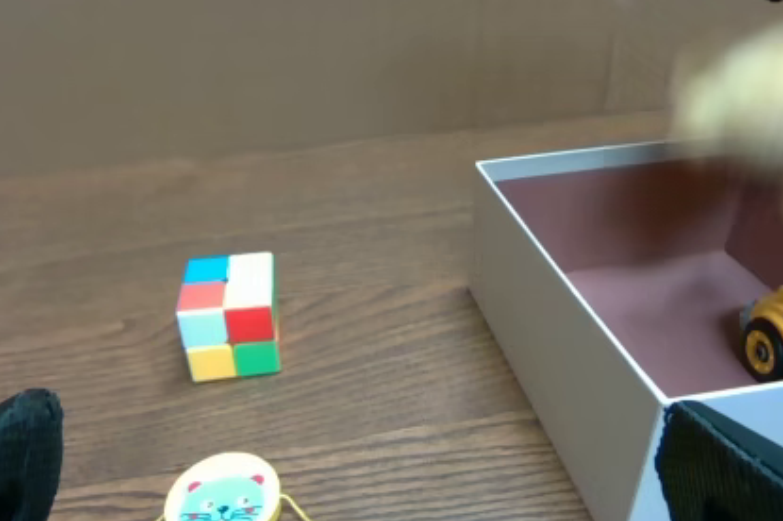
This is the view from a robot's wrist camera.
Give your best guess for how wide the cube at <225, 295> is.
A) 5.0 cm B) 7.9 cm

A

